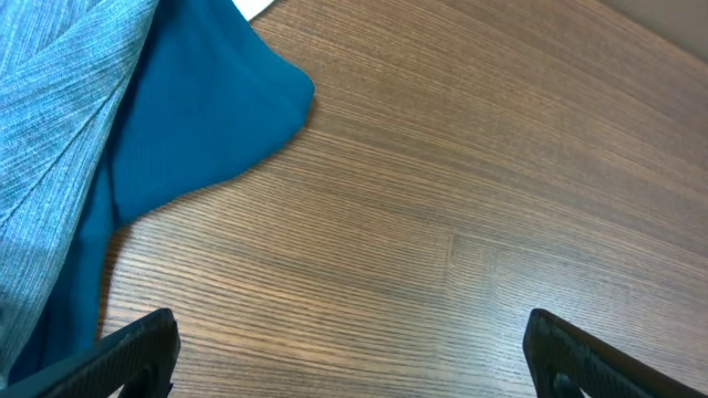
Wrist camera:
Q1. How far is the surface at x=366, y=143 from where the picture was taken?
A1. From where the picture was taken, the surface at x=366, y=143 is about 9.5 in away.

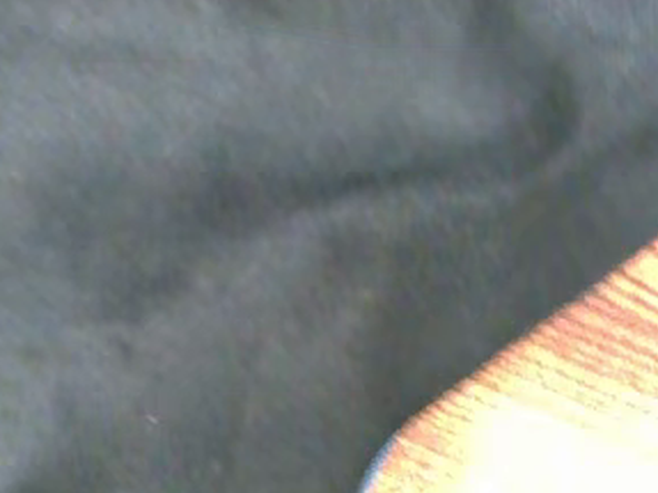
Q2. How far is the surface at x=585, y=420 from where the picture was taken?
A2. From where the picture was taken, the surface at x=585, y=420 is about 6.0 in away.

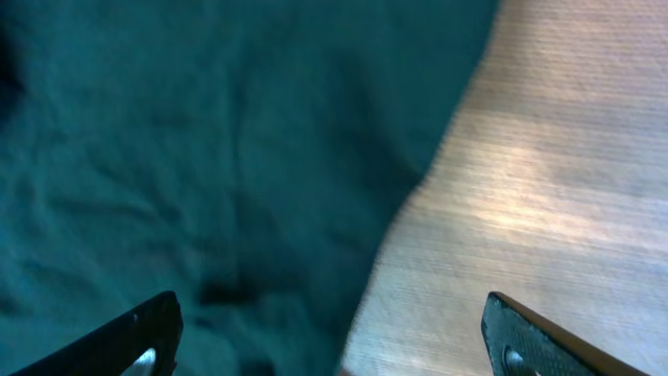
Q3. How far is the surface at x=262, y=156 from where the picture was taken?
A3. From where the picture was taken, the surface at x=262, y=156 is about 5.9 in away.

